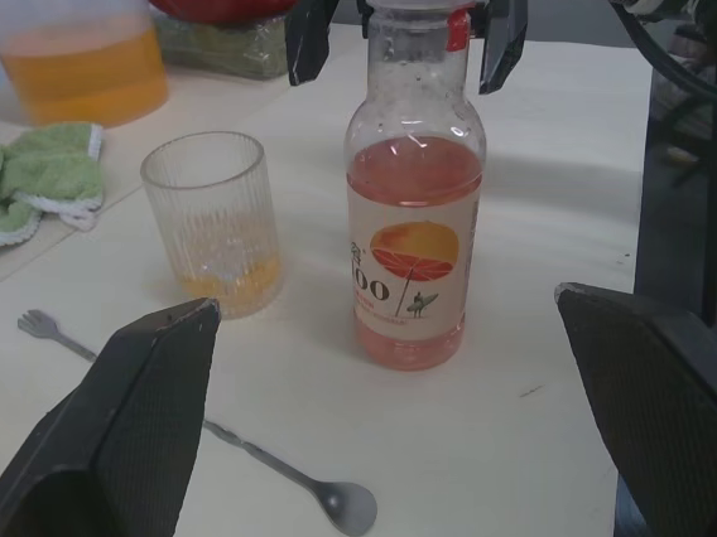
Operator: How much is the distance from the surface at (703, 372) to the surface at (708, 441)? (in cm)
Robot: Approximately 0.8 centimetres.
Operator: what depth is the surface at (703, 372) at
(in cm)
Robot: About 6.4 centimetres from the camera.
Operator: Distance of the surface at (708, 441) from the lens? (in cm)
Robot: It's roughly 6.3 centimetres from the lens.
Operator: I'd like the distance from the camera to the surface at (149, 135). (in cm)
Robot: Around 50.8 centimetres.
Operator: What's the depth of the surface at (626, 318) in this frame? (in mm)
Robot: It's 78 millimetres away.
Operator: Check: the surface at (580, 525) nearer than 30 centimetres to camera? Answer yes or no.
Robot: Yes
